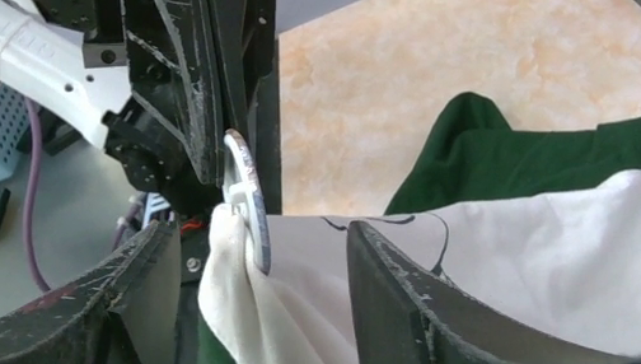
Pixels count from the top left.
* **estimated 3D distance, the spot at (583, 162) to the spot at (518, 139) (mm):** 53
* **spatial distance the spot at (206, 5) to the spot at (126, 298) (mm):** 109
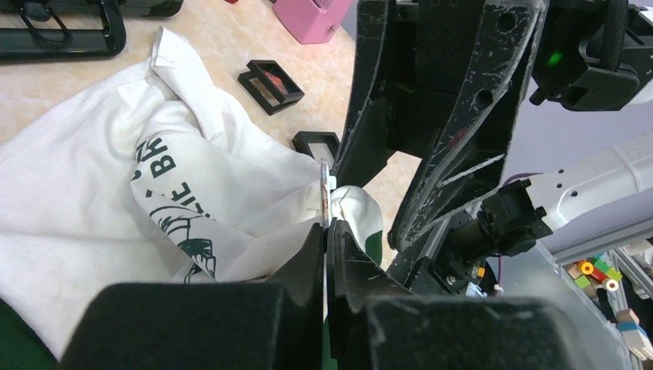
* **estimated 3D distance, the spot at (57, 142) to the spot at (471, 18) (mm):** 317
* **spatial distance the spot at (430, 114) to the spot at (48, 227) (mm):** 282
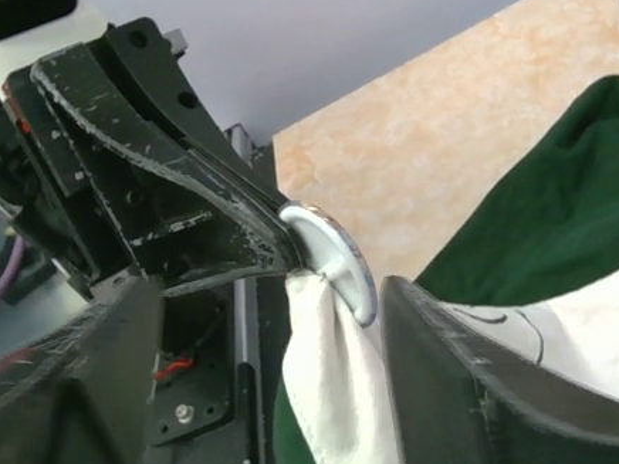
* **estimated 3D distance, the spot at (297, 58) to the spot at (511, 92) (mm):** 268
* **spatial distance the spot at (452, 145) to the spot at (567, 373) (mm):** 247
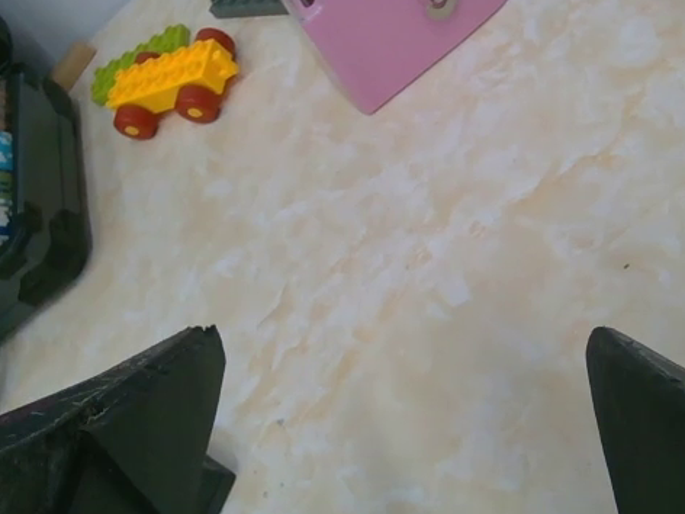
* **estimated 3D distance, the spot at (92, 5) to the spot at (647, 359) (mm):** 609
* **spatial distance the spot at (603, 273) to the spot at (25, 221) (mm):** 355
